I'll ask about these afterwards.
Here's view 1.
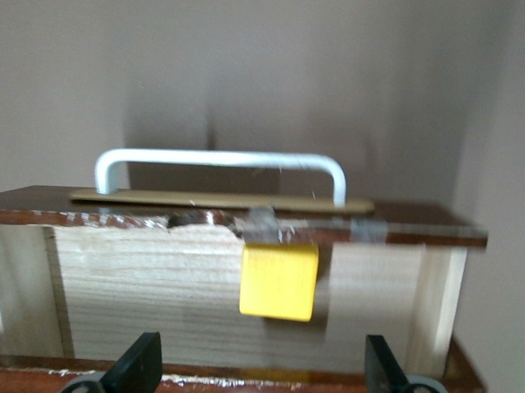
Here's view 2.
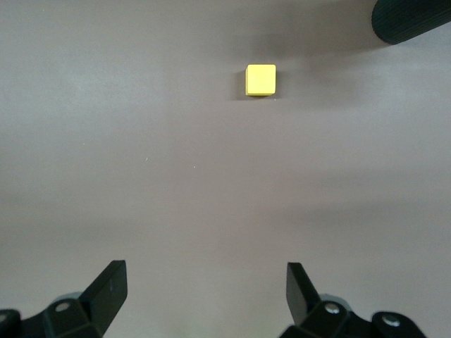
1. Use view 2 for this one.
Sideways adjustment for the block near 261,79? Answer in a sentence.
That's 0.073 m to the right.
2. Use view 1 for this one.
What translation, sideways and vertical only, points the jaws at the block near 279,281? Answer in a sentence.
Jog 0.005 m to the right and 0.010 m up.
